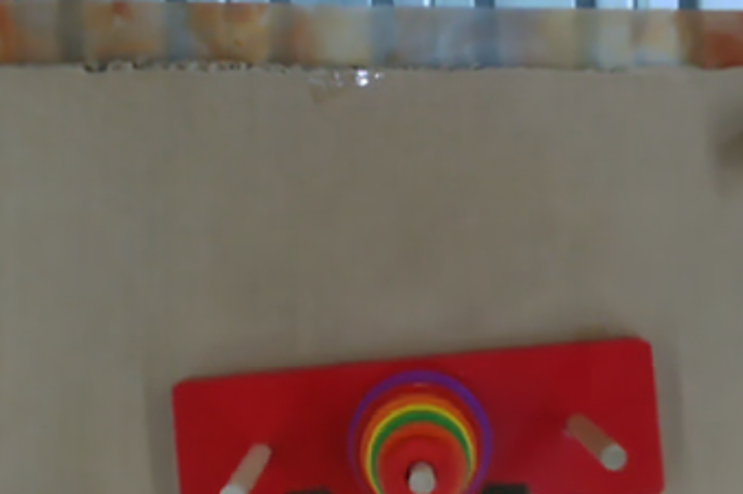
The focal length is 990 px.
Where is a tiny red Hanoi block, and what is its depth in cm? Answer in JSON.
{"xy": [398, 431], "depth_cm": 33.4}
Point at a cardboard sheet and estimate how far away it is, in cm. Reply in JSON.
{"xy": [14, 244], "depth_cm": 38.1}
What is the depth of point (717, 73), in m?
0.388
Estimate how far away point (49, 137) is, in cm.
38.2
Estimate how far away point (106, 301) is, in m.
0.382
